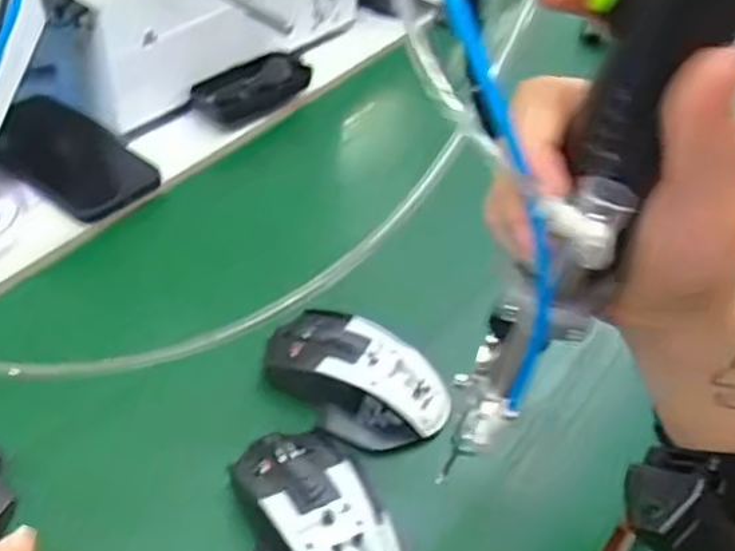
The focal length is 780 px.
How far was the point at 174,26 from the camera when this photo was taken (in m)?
0.60

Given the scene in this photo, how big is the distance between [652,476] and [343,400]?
0.595ft

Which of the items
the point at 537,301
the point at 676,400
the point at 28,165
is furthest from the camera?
the point at 28,165

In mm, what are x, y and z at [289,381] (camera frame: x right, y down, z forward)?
(-47, 64, 467)

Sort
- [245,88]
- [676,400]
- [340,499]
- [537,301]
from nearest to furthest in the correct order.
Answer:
1. [537,301]
2. [676,400]
3. [340,499]
4. [245,88]

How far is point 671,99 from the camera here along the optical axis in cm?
22.6

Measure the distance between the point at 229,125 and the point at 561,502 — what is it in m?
0.39

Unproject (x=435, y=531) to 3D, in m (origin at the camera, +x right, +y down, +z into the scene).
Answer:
(0.039, 0.146, 0.443)

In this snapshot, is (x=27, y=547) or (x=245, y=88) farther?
(x=245, y=88)

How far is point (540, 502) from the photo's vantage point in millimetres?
448

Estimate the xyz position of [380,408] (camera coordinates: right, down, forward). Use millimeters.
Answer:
(8, 77, 451)

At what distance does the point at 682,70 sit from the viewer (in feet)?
0.72

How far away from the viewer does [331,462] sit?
418 millimetres

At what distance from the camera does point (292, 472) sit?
406mm

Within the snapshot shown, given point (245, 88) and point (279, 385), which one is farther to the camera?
point (245, 88)

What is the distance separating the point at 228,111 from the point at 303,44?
0.453ft

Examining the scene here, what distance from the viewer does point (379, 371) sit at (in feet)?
1.51

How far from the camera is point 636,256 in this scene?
266mm

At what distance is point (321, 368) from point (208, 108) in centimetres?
29.1

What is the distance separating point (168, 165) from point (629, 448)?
1.280ft

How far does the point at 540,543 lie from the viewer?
1.446ft

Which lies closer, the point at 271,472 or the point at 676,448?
the point at 676,448

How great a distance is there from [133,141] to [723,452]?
0.47 m
